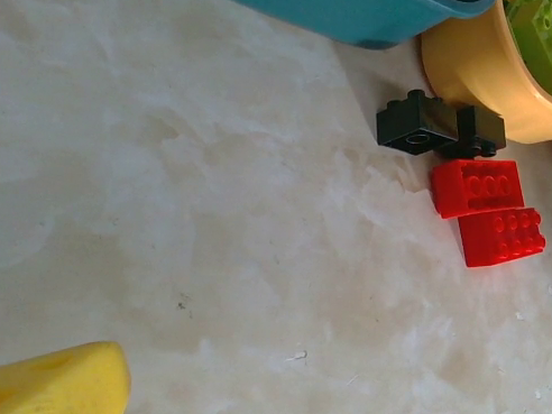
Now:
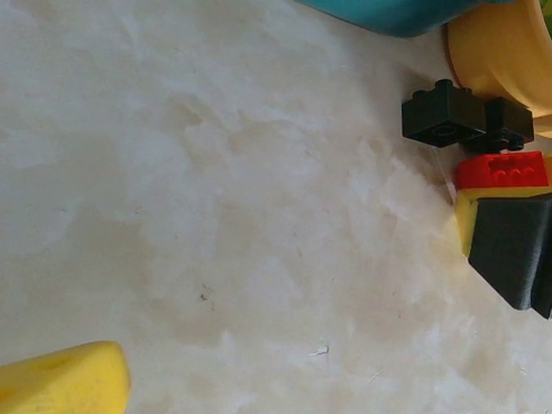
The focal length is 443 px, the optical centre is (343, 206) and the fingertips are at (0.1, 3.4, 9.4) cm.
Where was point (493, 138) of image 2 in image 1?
[465, 145]
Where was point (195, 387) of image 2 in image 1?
[174, 393]
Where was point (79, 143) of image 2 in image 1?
[56, 157]
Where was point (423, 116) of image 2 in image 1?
[396, 125]
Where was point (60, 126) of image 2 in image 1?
[37, 141]
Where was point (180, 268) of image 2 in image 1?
[157, 278]
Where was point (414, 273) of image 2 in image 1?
[391, 277]
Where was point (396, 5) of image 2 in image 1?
[368, 19]
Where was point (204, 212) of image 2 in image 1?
[181, 223]
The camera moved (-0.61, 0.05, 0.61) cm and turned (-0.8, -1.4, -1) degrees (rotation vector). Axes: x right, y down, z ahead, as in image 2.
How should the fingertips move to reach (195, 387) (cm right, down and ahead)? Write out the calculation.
Same point in image 1: (174, 393)
Lens distortion: small
With the camera's turn undone = (174, 393) rotated by (0.8, 1.4, 1) degrees = (184, 381)
Disparity in x = 184 - 195 = -11 px
Pixels from centre = 184 - 343 = -159 px
Depth = (focal length * move right - pixels from centre * move ahead) / disparity = (443 * (-0.61) - (-159) * 0.61) / (-11) = (-270.23 - (-96.99)) / (-11) = -173.24 / (-11) = 15.7 cm
Right of the camera = (x - centre x) * depth / focal length = (195 - 343) * 15.7 / 443 = -5.2 cm
Down from the camera = (y - centre y) * depth / focal length = (387 - 206) * 15.7 / 443 = 6.4 cm
Offset = (right, down, depth) - fingertips = (-5.2, 6.4, 15.7) - (0.1, 3.4, 9.4) = (-5.3, 3.0, 6.3) cm
Between the fingers? no
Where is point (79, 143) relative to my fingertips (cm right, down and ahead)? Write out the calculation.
Same point in image 1: (56, 157)
Lens distortion: small
With the camera's turn undone = (56, 157) rotated by (0.8, 1.4, 1) degrees = (72, 147)
Disparity in x = 72 - 79 = -7 px, too small to triangulate
Estimated depth: about 14.3 cm
Right of the camera = (x - centre x) * depth / focal length = (79 - 343) * 14.3 / 443 = -8.5 cm
Down from the camera = (y - centre y) * depth / focal length = (143 - 206) * 14.3 / 443 = -2.0 cm
Offset = (right, down, depth) - fingertips = (-8.5, -2.0, 14.3) - (0.1, 3.4, 9.4) = (-8.6, -5.4, 4.9) cm
Between the fingers? no
